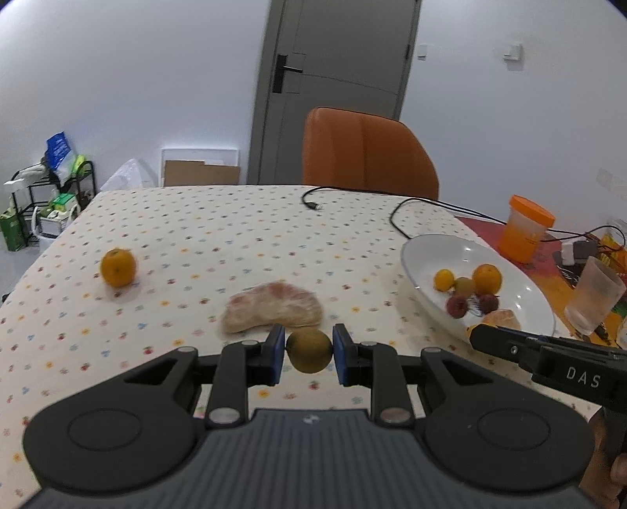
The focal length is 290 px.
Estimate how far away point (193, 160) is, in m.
1.51
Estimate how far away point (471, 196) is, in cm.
113.7
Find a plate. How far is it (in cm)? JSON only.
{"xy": [430, 253], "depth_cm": 34.6}
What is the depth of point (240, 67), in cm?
131.0
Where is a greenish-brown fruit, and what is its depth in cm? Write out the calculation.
Position in the image: (310, 349)
Opposite edges: (290, 359), (329, 340)
Size in pixels = sqrt((329 - 290)^2 + (359 - 340)^2) = 43 px
Actual size: about 2.0 cm
Distance from the camera = focal length * actual size / size in pixels = 290 * 2.0 / 43 = 13.5 cm
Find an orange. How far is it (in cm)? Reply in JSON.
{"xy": [118, 266], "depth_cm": 23.1}
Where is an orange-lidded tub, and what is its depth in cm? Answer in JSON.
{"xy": [528, 223], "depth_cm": 41.7}
